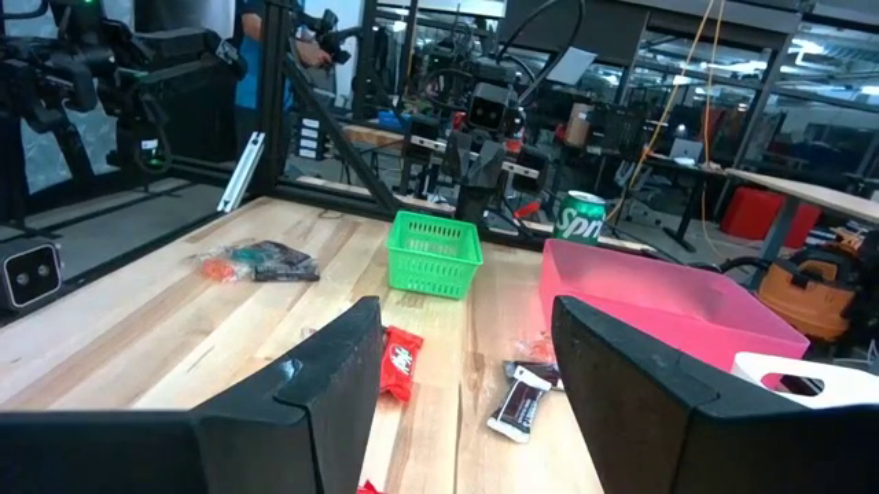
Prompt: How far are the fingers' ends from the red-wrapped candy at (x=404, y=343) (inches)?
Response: roughly 12.3 in

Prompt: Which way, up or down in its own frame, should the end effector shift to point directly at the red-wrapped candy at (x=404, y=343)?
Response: down

